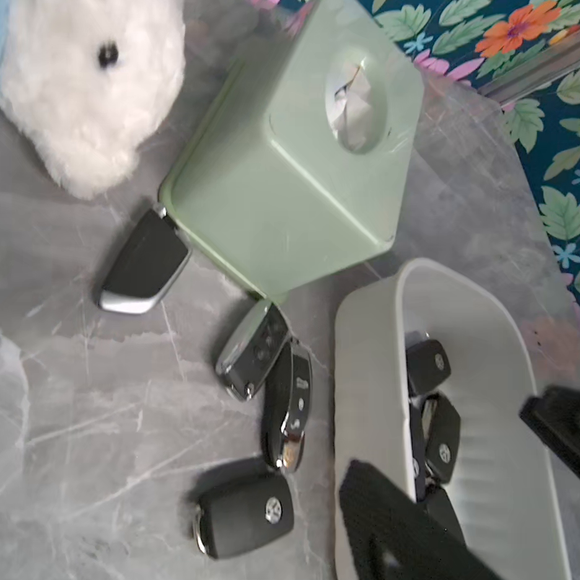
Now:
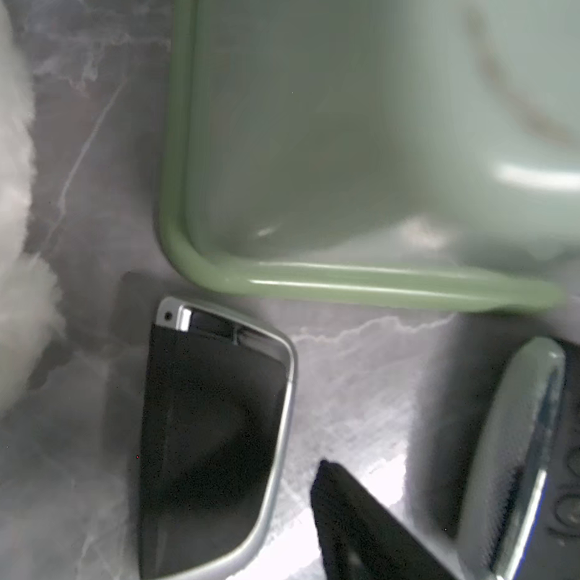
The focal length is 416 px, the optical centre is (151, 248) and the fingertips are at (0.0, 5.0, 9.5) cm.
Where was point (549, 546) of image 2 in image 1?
[249, 360]
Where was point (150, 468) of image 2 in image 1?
[125, 255]
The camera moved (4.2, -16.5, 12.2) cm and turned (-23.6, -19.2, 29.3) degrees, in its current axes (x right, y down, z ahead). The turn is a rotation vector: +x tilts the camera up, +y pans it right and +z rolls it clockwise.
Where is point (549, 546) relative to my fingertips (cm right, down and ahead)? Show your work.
Match in image 1: (249, 360)
Lens distortion: small
Without the rotation = (249, 360) rotated by (23.6, 19.2, -29.3) degrees = (417, 82)
Disparity in y = 82 - 546 = -464 px
Pixels from centre = 82 - 248 = -166 px
Depth = (focal length × move down - pixels from centre × move ahead) / disparity = (416 × (-16.5) - (-166) × 12.2) / (-464) = (-6864 - (-2025.2)) / (-464) = -4838.8 / (-464) = 10.4 cm
Right of the camera ≈ 10.0 cm
Down from the camera ≈ 7.0 cm
From the fingertips = (right, down, depth) - fingertips = (10.0, 7.0, 10.4) - (0.0, 5.0, 9.5) = (10.0, 2.0, 0.9) cm
Would closing now pinch that exact spot? no
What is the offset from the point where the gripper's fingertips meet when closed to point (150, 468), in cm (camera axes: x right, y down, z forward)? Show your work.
Match in image 1: (125, 255)
Lens distortion: small
Without the rotation = (125, 255) rotated by (23.6, 19.2, -29.3) degrees = (227, 53)
Disparity in y = 53 - 468 = -415 px
Pixels from centre = 53 - 248 = -195 px
Depth = (focal length × move down - pixels from centre × move ahead) / disparity = (416 × (-16.5) - (-195) × 12.2) / (-415) = (-6864 - (-2379)) / (-415) = -4485 / (-415) = 10.8 cm
Right of the camera ≈ 0.0 cm
Down from the camera ≈ 5.4 cm
From the fingertips = (right, down, depth) - fingertips = (0.0, 5.4, 10.8) - (0.0, 5.0, 9.5) = (0.0, 0.4, 1.3) cm
Would closing now pinch that exact spot? maybe
